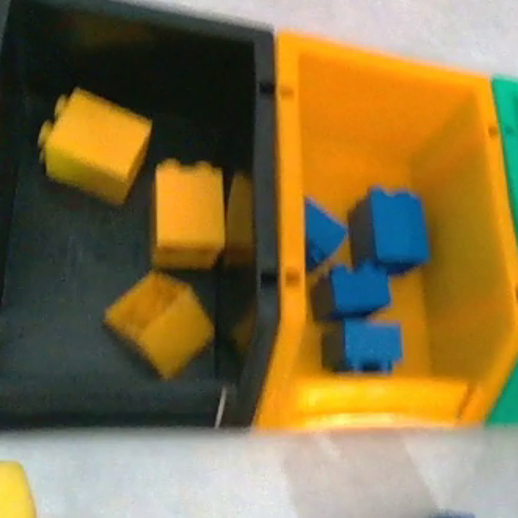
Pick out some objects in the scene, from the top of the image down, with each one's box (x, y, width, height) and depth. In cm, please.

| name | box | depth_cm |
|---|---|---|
| yellow toy block | [39, 89, 113, 115] | 28.5 |
| yellow toy block | [152, 160, 74, 108] | 28.9 |
| yellow toy block | [224, 173, 30, 92] | 27.7 |
| blue toy block | [348, 187, 81, 88] | 32.9 |
| blue toy block | [305, 198, 42, 72] | 31.3 |
| blue toy block | [312, 264, 79, 56] | 30.7 |
| yellow toy block | [105, 272, 108, 105] | 27.1 |
| blue toy block | [322, 320, 80, 54] | 29.9 |

